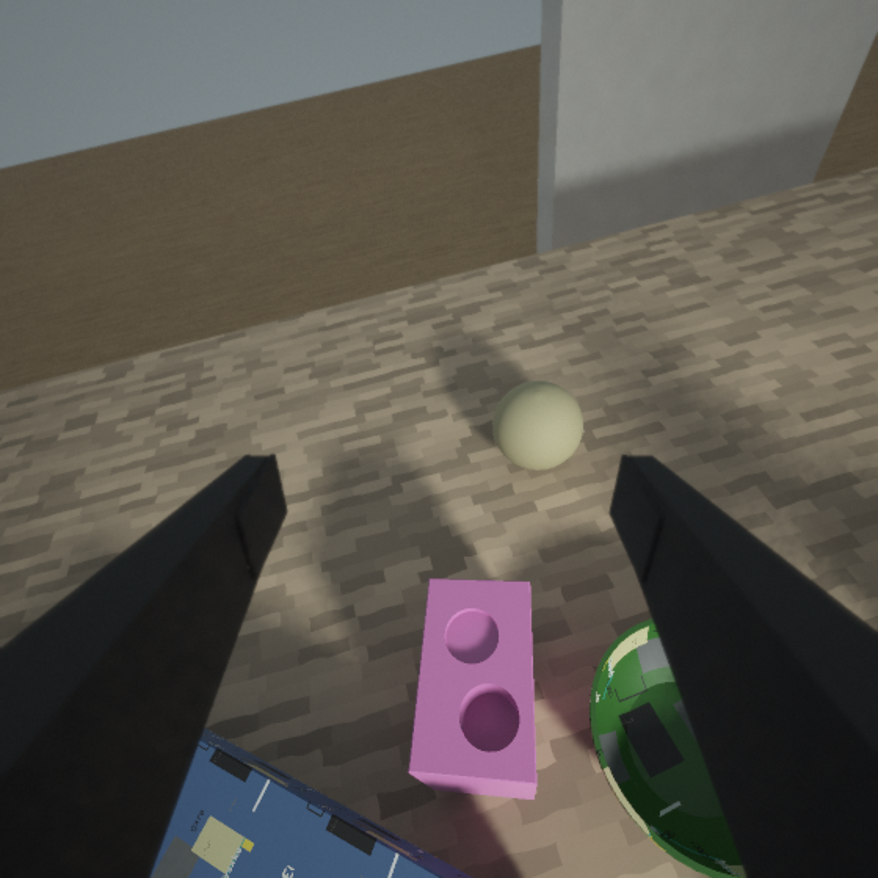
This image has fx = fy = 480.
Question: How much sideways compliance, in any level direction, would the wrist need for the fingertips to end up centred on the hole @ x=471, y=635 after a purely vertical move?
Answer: Around 2 centimeters

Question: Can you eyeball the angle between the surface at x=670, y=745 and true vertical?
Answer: Around 90°

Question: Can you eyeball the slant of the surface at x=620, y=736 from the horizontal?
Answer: Around 43°

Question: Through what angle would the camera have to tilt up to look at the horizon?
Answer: Around 49°

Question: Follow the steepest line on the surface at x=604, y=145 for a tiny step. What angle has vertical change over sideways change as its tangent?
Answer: Around 90°

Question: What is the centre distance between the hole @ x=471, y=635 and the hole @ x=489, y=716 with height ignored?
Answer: Around 3 centimeters

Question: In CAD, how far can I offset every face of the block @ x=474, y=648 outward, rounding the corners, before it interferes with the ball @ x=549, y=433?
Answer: Around 11 centimeters

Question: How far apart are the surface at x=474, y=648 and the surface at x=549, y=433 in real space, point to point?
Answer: Around 16 centimeters

